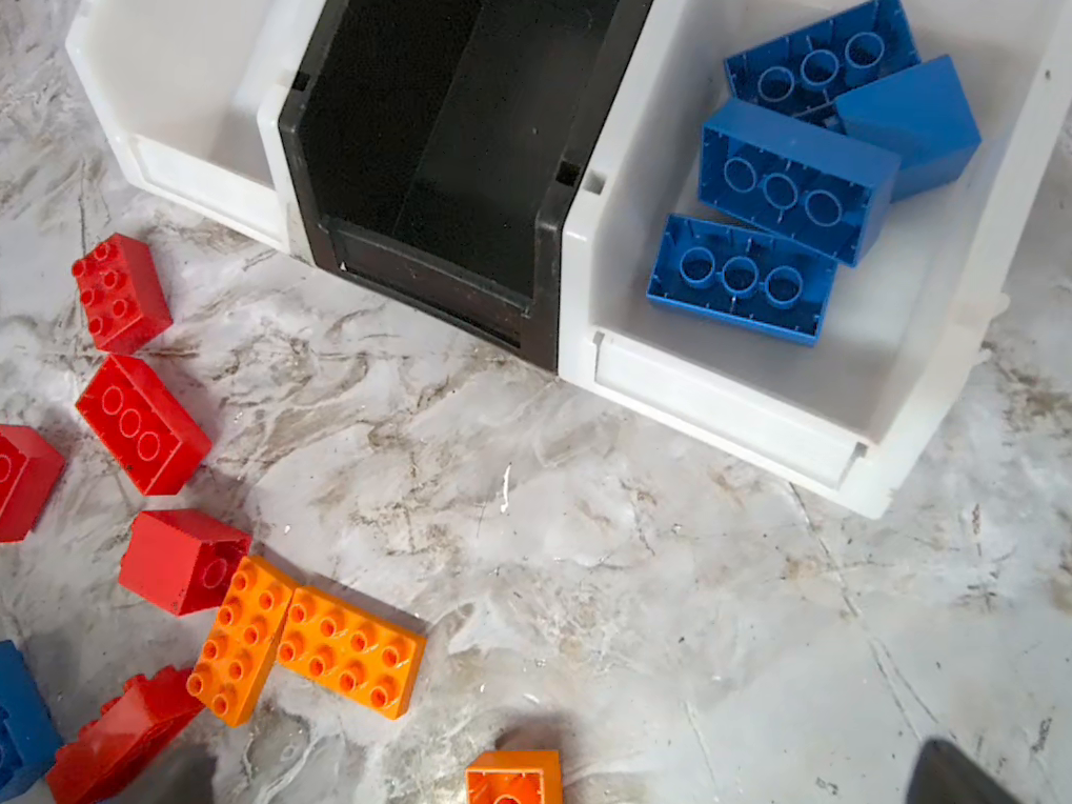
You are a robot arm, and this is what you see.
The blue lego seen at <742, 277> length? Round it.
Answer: about 6 centimeters
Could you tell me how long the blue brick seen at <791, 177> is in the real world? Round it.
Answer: about 6 centimeters
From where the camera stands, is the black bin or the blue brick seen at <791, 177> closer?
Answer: the blue brick
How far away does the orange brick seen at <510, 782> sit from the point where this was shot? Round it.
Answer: about 27 centimeters
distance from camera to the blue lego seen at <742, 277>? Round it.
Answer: about 26 centimeters
